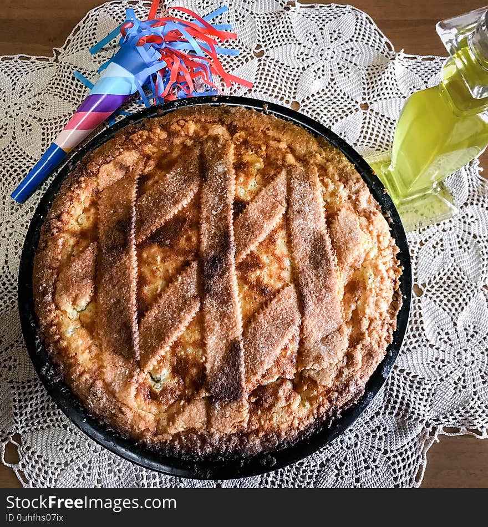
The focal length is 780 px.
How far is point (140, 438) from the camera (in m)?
0.533
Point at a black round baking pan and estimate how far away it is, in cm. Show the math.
Position in the image: (179, 462)
Edges: (68, 415), (387, 196)
Span in the image = √((387 - 68)² + (415 - 196)²) = 387 px
Physical span ≈ 26.8 cm
Distance = focal length · physical span / span in the image = 780 · 26.8 / 387 = 54.0 cm
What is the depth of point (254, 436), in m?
0.533
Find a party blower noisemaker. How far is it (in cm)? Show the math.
Position in the image: (144, 71)
Edges: (11, 194), (225, 10)
Span in the image = √((225 - 11)² + (194 - 10)²) = 282 px
Physical span ≈ 23.1 cm
Distance = focal length · physical span / span in the image = 780 · 23.1 / 282 = 63.9 cm
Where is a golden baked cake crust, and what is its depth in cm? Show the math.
Position in the image: (216, 280)
Edges: (36, 272), (396, 292)
Span in the image = √((396 - 36)² + (292 - 272)²) = 361 px
Physical span ≈ 25.2 cm
Distance = focal length · physical span / span in the image = 780 · 25.2 / 361 = 54.4 cm
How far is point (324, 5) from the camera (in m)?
0.688
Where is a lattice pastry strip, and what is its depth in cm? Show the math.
Position in the image: (220, 273)
Edges: (215, 137), (224, 397)
Span in the image = √((224 - 215)² + (397 - 137)²) = 260 px
Physical span ≈ 18.0 cm
Distance = focal length · physical span / span in the image = 780 · 18.0 / 260 = 54.0 cm
